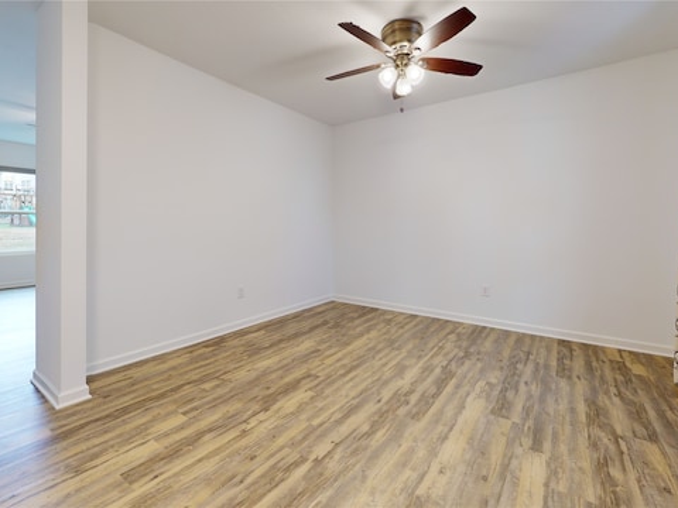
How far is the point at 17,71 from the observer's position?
329 cm

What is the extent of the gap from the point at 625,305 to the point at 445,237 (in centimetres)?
187

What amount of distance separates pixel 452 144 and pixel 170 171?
10.3 ft

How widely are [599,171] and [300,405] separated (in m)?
3.46

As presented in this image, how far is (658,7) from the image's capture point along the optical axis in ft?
7.10

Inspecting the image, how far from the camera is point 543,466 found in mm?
1556

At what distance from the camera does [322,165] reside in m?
4.89

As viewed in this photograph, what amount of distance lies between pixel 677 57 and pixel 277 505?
440 centimetres

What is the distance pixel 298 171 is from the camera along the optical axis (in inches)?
177

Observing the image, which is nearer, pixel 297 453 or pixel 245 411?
pixel 297 453

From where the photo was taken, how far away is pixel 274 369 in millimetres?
2673

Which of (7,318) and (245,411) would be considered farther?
(7,318)

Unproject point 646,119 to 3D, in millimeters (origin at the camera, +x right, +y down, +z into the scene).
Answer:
(2797, -1227, 2851)

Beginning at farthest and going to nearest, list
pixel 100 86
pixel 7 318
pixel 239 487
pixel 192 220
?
pixel 7 318 → pixel 192 220 → pixel 100 86 → pixel 239 487

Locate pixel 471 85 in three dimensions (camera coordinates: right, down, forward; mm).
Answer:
(1426, -1815, 3441)

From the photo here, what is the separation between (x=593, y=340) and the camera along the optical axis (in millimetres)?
3136

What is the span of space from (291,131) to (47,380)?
3.50 meters

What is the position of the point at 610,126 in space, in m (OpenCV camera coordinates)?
(2.61, -1.22, 3.01)

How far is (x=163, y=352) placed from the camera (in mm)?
3001

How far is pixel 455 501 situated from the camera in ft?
4.49

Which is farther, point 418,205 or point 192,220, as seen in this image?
point 418,205

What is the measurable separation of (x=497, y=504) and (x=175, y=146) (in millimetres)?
3451

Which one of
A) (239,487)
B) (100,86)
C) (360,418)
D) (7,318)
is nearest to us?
(239,487)
